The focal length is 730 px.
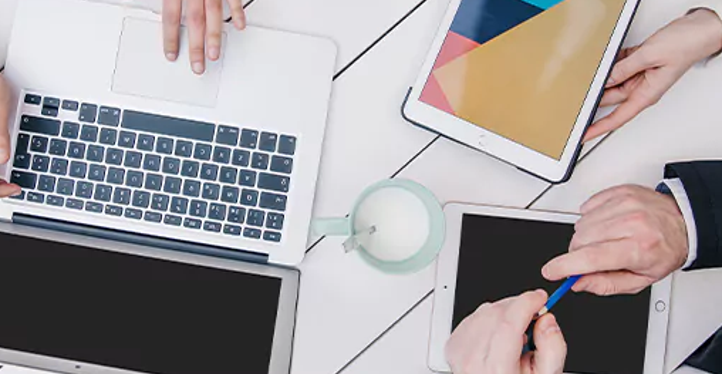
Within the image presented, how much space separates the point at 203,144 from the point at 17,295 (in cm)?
26

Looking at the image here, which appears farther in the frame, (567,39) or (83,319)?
(567,39)

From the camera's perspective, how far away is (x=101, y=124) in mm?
846

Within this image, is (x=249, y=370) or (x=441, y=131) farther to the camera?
(x=441, y=131)

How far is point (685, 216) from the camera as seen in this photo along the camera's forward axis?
87cm

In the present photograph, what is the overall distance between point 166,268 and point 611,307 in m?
0.52

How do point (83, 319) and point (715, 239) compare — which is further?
point (715, 239)

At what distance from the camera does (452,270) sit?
2.94 ft

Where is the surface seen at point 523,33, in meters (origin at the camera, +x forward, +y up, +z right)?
(0.89, 0.18, 0.19)

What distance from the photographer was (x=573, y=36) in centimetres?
89

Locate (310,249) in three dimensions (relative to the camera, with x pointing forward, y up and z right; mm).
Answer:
(893, -76, -62)

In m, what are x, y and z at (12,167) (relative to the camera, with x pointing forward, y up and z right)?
(0.84, 0.02, -0.41)

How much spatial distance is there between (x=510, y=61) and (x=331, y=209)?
279 mm

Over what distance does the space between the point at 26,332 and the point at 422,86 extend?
0.52 m

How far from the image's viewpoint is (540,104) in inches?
34.9

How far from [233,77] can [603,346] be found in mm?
543

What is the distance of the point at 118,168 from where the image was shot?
0.85 meters

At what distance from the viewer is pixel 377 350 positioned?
2.96 feet

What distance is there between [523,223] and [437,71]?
0.69ft

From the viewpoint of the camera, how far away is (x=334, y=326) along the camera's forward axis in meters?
0.90

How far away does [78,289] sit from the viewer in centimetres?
75
